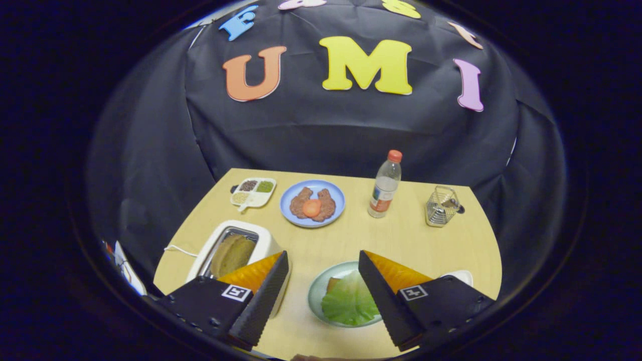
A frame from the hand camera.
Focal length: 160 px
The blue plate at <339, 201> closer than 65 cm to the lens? Yes.
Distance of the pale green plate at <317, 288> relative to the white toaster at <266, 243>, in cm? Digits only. 17.6
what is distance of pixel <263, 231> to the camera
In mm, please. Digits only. 246
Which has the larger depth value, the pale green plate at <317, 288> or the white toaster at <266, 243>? pale green plate
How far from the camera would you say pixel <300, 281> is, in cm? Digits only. 30.4
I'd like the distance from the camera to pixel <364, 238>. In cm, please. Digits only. 40.6
